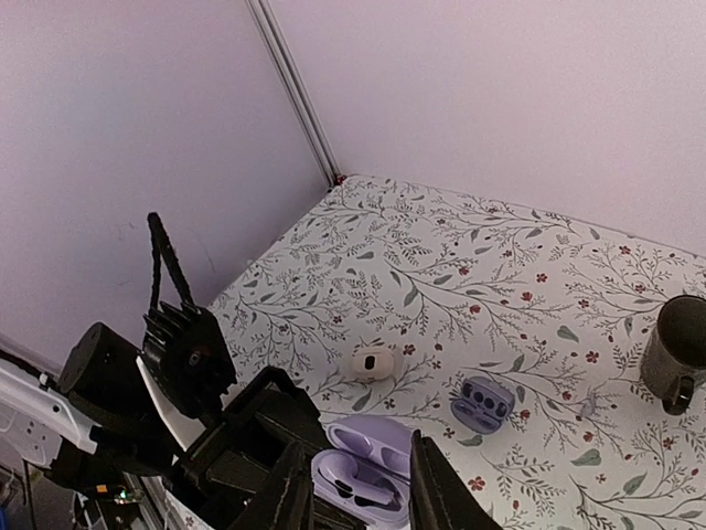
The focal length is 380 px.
(1) In image pixel coordinates, with x growing rightward, does the dark mug have a smaller x value than the lilac earbud at (337, 468)? Answer in JSON.
Solution: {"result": "no"}
(2) To push the dark mug away from the lilac earbud at (337, 468), which side of the dark mug does my hand go on, right or left, from the camera's view? Answer in JSON.
Solution: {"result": "left"}
